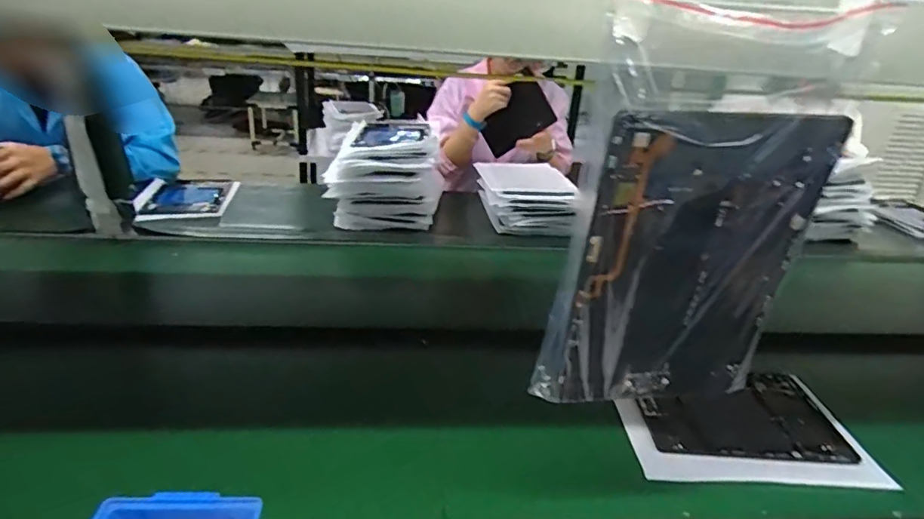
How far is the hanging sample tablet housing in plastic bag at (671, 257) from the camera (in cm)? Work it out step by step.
Edge pixels: (529, 392), (850, 120)
Physical size ≈ 29.9 cm
Size in the image = √((850 − 529)² + (392 − 120)²) = 421 px
Focal length ≈ 530 px
Depth = focal length × physical size ÷ size in the image = 530 × 29.9 ÷ 421 = 37.6 cm
